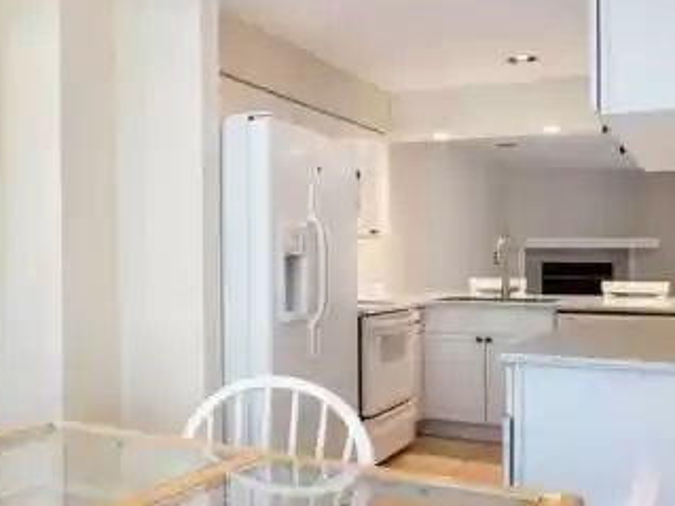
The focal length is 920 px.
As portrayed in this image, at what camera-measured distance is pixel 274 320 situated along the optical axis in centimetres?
342

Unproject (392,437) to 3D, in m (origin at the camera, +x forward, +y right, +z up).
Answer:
(5.07, 0.27, -0.99)

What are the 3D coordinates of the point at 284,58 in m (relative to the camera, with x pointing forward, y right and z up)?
(4.60, -0.28, 0.97)

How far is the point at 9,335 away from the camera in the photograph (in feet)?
10.00

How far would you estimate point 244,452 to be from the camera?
1989 mm

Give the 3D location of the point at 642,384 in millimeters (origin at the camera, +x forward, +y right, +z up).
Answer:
(2682, 805, -358)

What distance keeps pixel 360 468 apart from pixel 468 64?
3721 mm

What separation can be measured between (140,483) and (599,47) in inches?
68.1

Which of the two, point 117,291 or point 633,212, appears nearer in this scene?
point 117,291

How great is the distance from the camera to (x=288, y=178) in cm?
356

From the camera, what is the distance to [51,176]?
2990mm

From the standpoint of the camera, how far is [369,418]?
469cm

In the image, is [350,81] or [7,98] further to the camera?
[350,81]

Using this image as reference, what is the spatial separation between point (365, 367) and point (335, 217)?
0.98 m

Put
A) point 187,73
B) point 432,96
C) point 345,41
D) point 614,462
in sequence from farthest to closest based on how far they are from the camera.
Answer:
point 432,96, point 345,41, point 187,73, point 614,462

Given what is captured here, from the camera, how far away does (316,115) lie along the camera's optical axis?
495 centimetres

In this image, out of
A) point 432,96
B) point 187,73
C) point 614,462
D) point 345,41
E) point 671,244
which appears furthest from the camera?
point 671,244

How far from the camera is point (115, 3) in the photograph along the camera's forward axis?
130 inches

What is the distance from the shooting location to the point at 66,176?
302cm

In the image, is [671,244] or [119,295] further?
[671,244]

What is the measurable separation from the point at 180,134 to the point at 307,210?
27.4 inches

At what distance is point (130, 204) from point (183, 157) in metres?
0.27

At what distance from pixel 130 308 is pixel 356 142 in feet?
5.07
